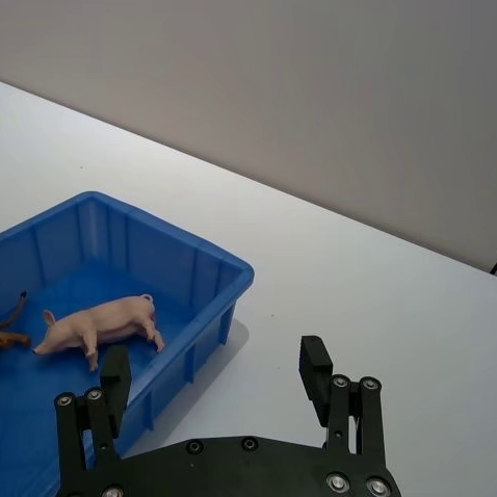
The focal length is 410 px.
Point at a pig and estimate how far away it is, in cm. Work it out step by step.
Pixel: (113, 320)
Edges: (38, 345), (155, 326)
Span in the image = √((155 − 38)² + (345 − 326)²) = 119 px
Real span ≈ 8.8 cm
Depth = focal length × real span ÷ span in the image = 410 × 8.8 ÷ 119 = 30.3 cm
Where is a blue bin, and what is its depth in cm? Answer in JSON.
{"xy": [95, 250], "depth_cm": 39.9}
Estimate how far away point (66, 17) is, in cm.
64.5
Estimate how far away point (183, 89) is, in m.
0.589
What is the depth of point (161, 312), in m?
0.360
